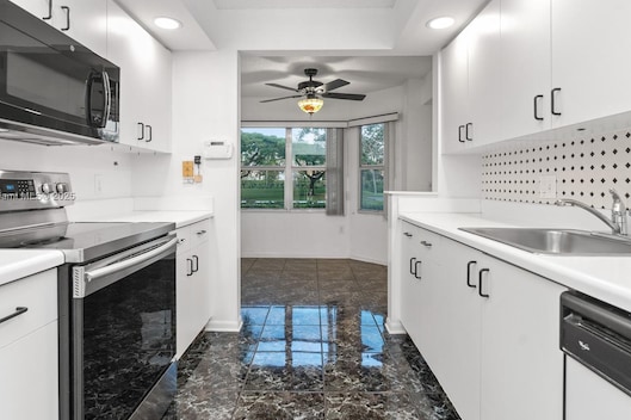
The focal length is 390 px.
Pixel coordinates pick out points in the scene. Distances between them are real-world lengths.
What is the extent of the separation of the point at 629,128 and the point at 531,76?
43cm

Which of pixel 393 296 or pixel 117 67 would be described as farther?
pixel 393 296

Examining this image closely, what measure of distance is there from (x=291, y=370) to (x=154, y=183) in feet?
5.69

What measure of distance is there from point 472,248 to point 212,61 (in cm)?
237

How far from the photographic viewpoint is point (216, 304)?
3034mm

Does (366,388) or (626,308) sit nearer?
(626,308)

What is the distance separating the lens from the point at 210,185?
3011mm

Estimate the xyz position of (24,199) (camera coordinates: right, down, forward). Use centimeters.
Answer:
(-135, -5, 176)

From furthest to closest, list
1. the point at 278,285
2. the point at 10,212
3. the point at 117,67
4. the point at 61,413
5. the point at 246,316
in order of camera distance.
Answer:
1. the point at 278,285
2. the point at 246,316
3. the point at 117,67
4. the point at 10,212
5. the point at 61,413

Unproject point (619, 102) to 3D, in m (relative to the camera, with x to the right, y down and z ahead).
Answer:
(0.96, -0.34, 1.25)

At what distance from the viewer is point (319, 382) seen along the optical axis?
7.41 ft

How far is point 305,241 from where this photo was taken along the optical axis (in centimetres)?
623

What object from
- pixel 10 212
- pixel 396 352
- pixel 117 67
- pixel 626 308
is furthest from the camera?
pixel 396 352

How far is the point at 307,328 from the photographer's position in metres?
3.09

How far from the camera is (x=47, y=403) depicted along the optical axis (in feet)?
3.69

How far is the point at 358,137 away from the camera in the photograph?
600cm

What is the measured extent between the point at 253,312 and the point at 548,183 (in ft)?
8.16

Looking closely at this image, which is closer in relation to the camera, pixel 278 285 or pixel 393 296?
pixel 393 296

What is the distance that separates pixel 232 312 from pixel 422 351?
146 centimetres

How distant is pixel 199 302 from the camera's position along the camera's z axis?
267cm

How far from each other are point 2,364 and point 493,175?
2.91 metres

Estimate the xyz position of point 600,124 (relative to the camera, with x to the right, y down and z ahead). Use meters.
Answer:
(1.09, -0.33, 1.51)

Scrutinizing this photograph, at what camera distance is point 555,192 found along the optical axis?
217cm
